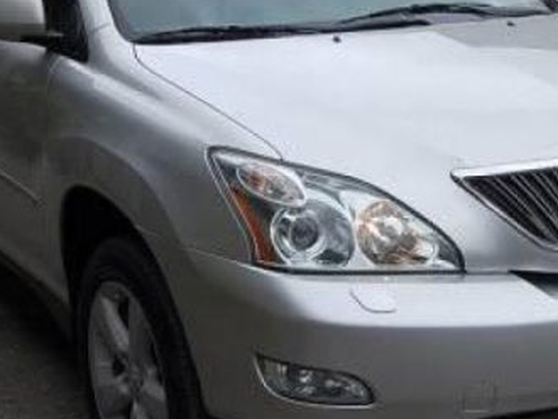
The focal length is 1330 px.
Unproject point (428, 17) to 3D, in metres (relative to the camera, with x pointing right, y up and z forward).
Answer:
(0.47, 0.60, 4.12)

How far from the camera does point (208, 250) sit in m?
3.04

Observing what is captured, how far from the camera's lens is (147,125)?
3330 millimetres

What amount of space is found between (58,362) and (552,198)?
7.32 feet

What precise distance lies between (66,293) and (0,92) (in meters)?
0.76

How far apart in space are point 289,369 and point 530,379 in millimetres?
523

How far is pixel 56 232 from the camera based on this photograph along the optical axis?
3824 millimetres

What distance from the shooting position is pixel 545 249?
3026 millimetres

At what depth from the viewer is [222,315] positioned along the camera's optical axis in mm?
3012

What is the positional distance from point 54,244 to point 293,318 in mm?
1208

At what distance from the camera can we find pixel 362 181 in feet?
9.84

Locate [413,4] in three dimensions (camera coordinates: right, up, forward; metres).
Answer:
(0.43, 0.65, 4.20)

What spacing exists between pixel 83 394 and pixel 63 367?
0.45m

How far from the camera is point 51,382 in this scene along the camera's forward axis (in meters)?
4.52

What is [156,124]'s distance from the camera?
3.31m

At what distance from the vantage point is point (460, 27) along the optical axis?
4.04 m

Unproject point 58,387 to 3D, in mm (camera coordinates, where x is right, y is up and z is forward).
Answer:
(-742, -599, 4473)

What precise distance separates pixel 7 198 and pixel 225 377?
4.96 ft
